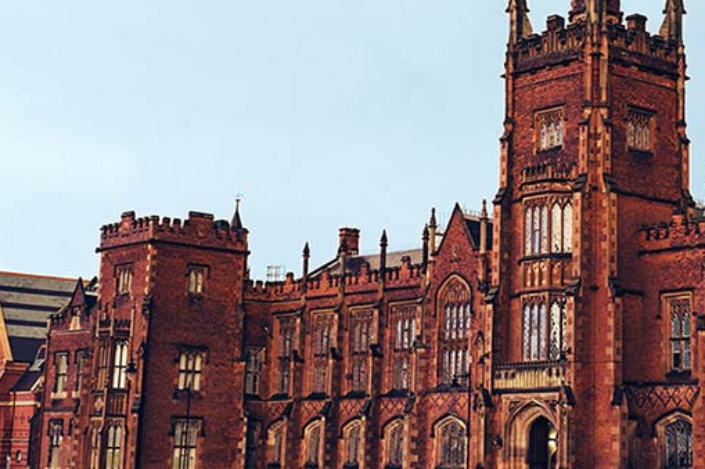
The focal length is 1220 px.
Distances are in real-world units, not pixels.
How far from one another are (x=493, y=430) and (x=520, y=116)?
14.4 meters

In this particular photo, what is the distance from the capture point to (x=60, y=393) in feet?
234

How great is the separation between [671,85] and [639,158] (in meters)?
4.34

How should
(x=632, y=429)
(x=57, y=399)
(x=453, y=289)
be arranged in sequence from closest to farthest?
(x=632, y=429) → (x=453, y=289) → (x=57, y=399)

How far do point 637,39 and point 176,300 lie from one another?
2839 cm

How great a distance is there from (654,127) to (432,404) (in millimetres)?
17161

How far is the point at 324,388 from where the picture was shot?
67.9m

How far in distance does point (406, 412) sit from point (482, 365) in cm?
788

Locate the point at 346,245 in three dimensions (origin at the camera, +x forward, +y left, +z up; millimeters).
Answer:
(77616, 349, -709)

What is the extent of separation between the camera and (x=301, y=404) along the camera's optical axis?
68548mm

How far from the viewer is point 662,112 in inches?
2162

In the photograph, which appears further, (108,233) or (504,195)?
(108,233)

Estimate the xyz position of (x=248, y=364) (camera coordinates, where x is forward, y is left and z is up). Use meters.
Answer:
(71.20, 6.07, -7.61)

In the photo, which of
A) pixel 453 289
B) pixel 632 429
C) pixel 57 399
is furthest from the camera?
pixel 57 399

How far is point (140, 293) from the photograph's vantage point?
66.0 m

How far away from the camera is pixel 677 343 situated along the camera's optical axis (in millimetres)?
50414

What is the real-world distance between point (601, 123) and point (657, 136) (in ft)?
12.7

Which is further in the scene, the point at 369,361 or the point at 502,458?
the point at 369,361

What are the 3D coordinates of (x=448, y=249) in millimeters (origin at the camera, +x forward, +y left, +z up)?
(60598, -4768, -761)

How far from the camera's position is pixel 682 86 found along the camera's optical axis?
55598mm

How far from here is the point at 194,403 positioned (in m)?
66.7

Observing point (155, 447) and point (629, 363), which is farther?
point (155, 447)

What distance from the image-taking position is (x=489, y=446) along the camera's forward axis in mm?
52394
